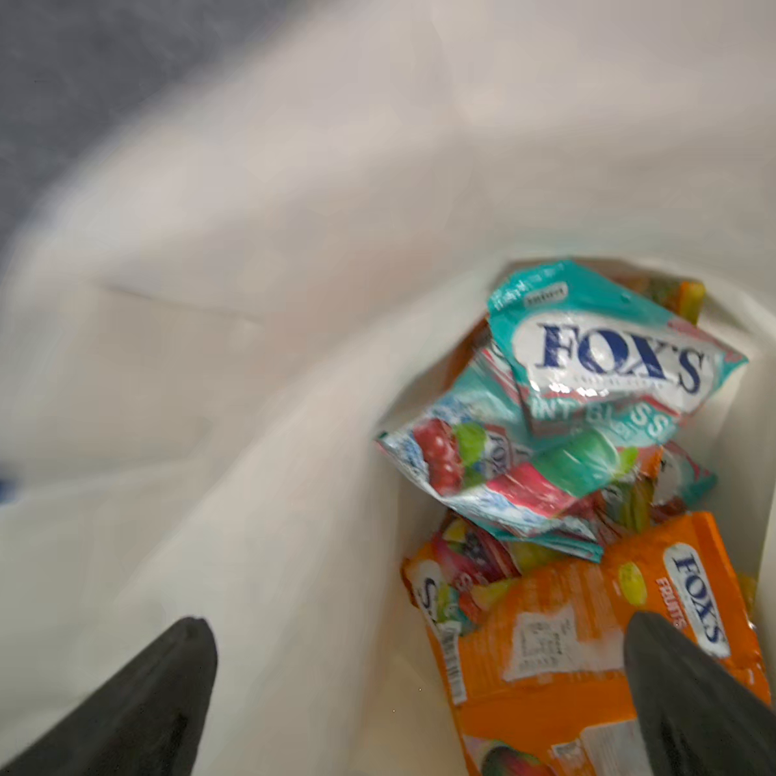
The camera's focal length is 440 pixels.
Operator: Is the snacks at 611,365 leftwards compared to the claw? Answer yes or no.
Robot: No
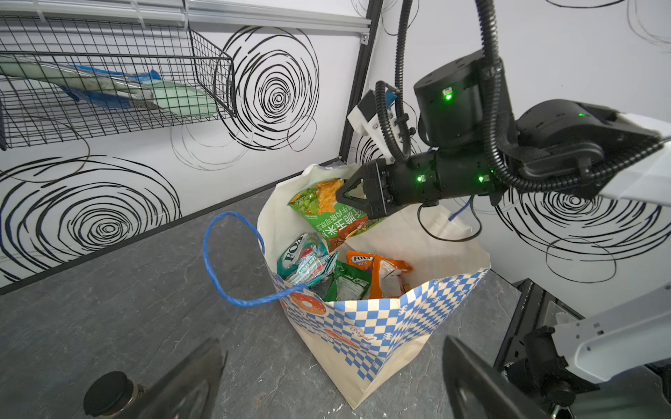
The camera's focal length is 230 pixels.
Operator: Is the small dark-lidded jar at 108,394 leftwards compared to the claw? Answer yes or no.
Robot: Yes
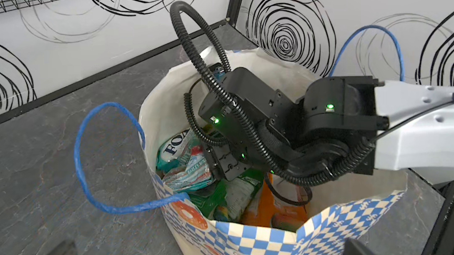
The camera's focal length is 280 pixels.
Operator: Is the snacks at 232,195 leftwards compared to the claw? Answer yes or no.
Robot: No
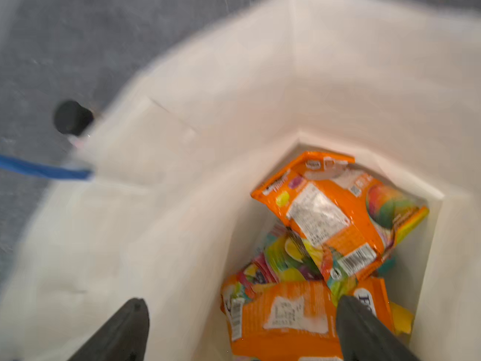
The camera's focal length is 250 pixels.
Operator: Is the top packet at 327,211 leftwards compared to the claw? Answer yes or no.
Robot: No
